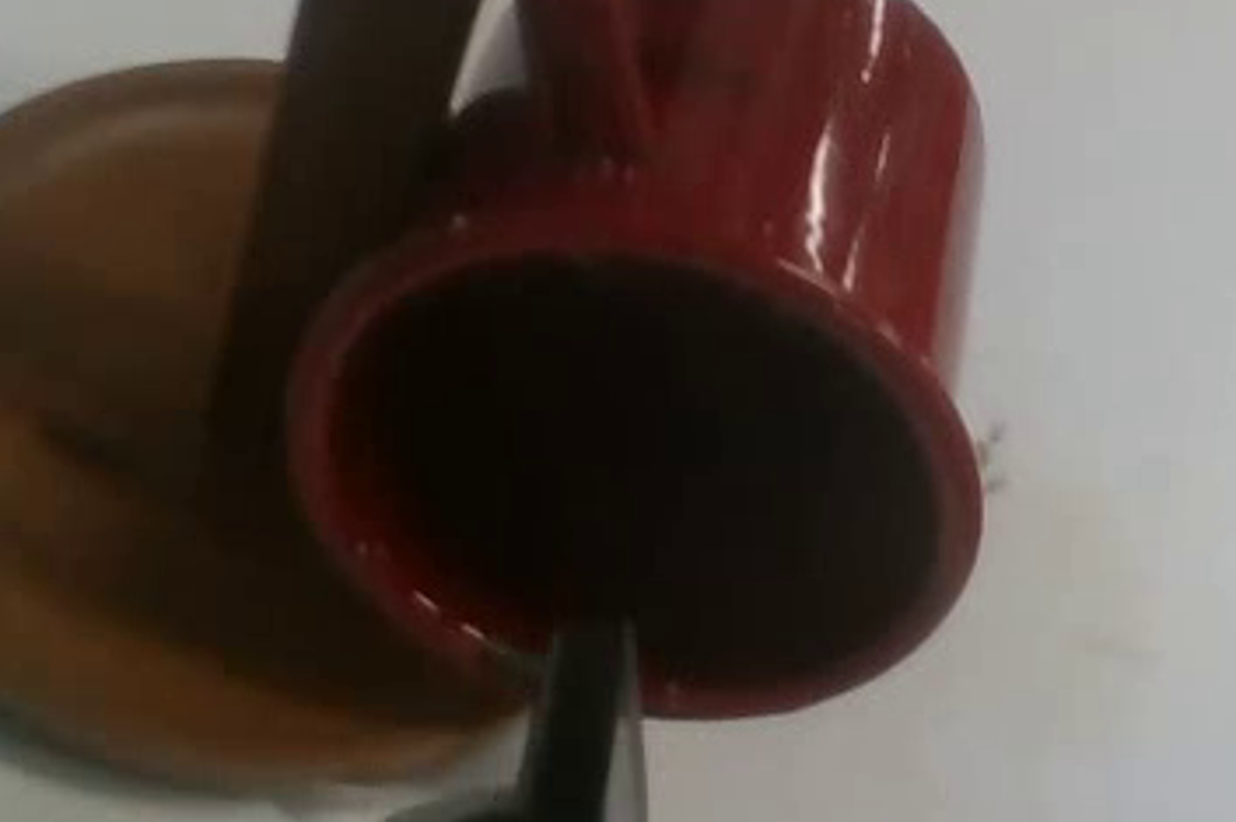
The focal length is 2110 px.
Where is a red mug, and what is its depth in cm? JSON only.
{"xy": [639, 376], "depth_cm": 37.5}
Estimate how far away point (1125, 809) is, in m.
0.397
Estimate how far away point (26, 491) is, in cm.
35.1
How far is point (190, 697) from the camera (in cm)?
33.9
